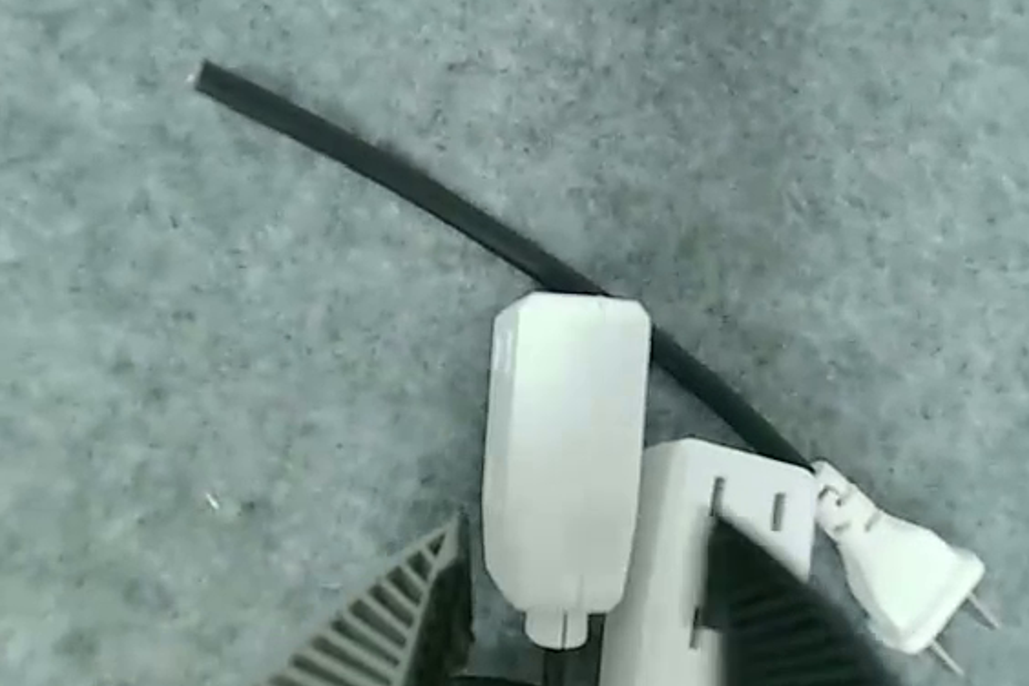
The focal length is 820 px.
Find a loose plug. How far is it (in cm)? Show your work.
Position in the image: (898, 573)
Endpoints: (865, 611), (917, 526)
Size in pixels = √((917 - 865)² + (611 - 526)²) = 100 px
True size ≈ 2.1 cm
Depth = focal length × true size / size in pixels = 820 × 2.1 / 100 = 17.2 cm
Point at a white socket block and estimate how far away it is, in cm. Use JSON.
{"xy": [562, 436], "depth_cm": 12.8}
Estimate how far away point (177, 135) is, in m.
0.14
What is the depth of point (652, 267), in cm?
16.1
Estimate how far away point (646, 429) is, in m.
0.16
